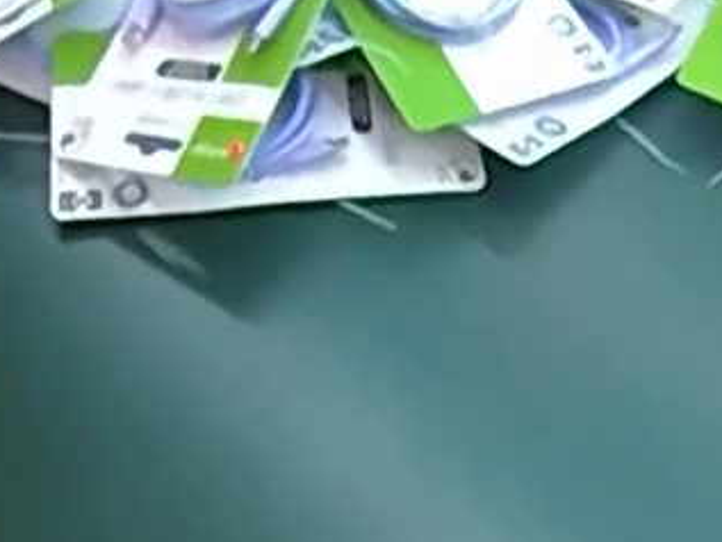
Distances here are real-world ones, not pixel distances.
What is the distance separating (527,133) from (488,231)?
0.047m

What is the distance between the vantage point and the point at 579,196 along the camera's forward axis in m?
0.599

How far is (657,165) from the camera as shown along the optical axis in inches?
23.66

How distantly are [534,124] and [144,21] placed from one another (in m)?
0.169

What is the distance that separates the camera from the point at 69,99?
605 millimetres

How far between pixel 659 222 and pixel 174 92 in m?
0.218

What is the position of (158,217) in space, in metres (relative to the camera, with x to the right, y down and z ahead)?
(-0.083, -0.022, 0.583)

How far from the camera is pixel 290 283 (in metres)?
0.599

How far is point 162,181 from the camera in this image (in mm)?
571

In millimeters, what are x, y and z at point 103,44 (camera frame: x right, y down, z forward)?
(-109, -96, 603)

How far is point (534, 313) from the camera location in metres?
0.621

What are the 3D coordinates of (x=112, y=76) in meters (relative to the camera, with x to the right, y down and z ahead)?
(-0.104, -0.082, 0.595)

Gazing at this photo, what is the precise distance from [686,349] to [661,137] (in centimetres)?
10.6

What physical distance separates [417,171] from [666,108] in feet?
0.366

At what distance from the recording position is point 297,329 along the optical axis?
60.6cm

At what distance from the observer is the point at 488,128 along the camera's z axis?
56.9cm

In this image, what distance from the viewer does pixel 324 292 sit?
60.0 cm

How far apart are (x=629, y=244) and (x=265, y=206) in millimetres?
163
